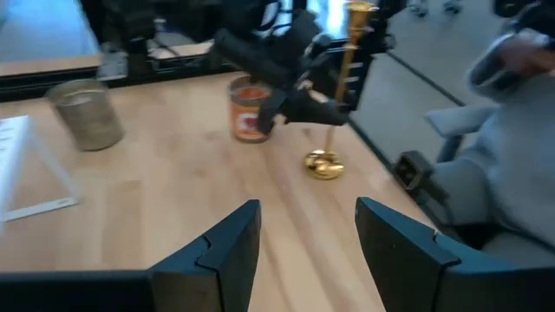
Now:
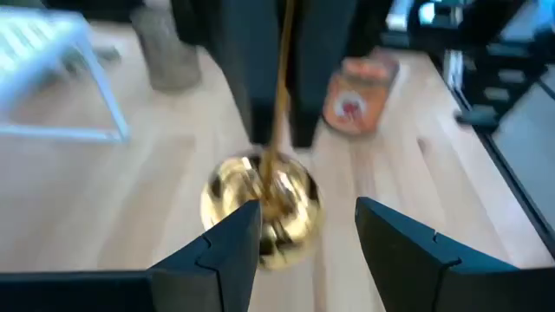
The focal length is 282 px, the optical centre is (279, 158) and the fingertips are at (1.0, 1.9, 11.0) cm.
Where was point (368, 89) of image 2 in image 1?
[259, 106]
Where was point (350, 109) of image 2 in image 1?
[251, 123]
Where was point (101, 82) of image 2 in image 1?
[47, 160]
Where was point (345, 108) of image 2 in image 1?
[247, 124]
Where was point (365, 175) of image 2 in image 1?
[274, 165]
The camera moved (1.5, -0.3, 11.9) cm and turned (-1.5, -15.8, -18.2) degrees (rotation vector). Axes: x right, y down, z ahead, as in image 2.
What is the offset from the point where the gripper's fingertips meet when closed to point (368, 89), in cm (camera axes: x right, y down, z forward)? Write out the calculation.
In image 1: (259, 106)
Lens distortion: small
Without the rotation = (259, 106) rotated by (1.5, 15.8, 18.2) degrees = (356, 106)
Parallax in y = 106 - 89 = 17 px
Pixels from centre = 106 - 158 = -52 px
Depth = (focal length * move down - pixels from centre * move ahead) / parallax = (282 * (-0.3) - (-52) * 11.9) / 17 = (-84.6 - (-618.8)) / 17 = 534.2 / 17 = 31.4 cm
Right of the camera = (x - centre x) * depth / focal length = (368 - 279) * 31.4 / 282 = 9.9 cm
Down from the camera = (y - centre y) * depth / focal length = (89 - 158) * 31.4 / 282 = -7.7 cm
Offset = (right, down, depth) - fingertips = (9.9, -7.7, 31.4) - (1.0, 1.9, 11.0) = (8.9, -9.6, 20.4) cm
Between the fingers? no
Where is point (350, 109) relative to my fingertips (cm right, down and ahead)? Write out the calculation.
In image 1: (251, 123)
Lens distortion: small
Without the rotation = (251, 123) rotated by (1.5, 15.8, 18.2) degrees = (342, 120)
Parallax in y = 120 - 109 = 11 px
Pixels from centre = 120 - 158 = -38 px
Depth = (focal length * move down - pixels from centre * move ahead) / parallax = (282 * (-0.3) - (-38) * 11.9) / 11 = (-84.6 - (-452.2)) / 11 = 367.6 / 11 = 33.4 cm
Right of the camera = (x - centre x) * depth / focal length = (350 - 279) * 33.4 / 282 = 8.4 cm
Down from the camera = (y - centre y) * depth / focal length = (109 - 158) * 33.4 / 282 = -5.8 cm
Offset = (right, down, depth) - fingertips = (8.4, -5.8, 33.4) - (1.0, 1.9, 11.0) = (7.4, -7.7, 22.4) cm
Between the fingers? no
